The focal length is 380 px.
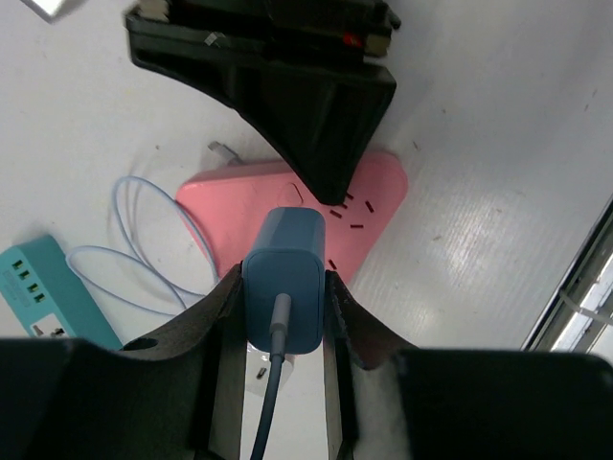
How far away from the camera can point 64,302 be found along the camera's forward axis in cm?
30.5

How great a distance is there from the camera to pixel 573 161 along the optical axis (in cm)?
20.7

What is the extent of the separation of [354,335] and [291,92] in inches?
4.36

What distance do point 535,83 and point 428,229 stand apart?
0.324 ft

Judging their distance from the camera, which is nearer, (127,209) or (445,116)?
(445,116)

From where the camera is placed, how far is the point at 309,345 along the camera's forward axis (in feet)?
0.429

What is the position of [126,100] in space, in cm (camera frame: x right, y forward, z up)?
(-12.8, 26.7, 9.5)

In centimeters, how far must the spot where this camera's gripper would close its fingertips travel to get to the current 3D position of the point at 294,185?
7.7

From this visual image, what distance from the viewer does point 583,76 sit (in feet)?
0.642

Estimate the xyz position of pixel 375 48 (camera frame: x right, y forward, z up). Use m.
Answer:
(0.027, 0.141, 0.070)

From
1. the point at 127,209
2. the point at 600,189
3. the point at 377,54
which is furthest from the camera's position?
the point at 127,209

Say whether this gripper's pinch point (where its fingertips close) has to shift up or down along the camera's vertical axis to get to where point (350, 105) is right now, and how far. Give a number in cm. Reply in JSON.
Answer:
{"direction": "up", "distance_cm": 7.2}

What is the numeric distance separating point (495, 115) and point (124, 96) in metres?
0.246

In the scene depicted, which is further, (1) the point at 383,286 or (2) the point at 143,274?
(2) the point at 143,274

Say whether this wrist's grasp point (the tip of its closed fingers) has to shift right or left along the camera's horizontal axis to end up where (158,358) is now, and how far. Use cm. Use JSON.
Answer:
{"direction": "left", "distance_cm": 1.6}

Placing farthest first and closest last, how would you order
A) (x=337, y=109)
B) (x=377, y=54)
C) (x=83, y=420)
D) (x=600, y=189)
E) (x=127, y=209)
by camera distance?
(x=127, y=209)
(x=600, y=189)
(x=337, y=109)
(x=377, y=54)
(x=83, y=420)

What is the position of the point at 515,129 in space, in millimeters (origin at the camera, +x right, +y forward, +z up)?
(119, 210, 58)

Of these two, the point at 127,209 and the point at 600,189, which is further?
the point at 127,209

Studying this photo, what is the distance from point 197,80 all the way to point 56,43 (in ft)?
0.677

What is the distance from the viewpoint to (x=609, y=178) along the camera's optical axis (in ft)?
0.673

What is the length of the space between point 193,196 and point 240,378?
133 mm

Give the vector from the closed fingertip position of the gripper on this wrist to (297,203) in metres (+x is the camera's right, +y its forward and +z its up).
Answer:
(0.002, 0.066, 0.034)

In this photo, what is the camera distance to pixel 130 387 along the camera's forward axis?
46 mm

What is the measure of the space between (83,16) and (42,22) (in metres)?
0.036

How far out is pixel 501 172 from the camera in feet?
0.716

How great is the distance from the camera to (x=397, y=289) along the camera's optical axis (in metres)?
0.254

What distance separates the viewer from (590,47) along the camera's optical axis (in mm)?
192
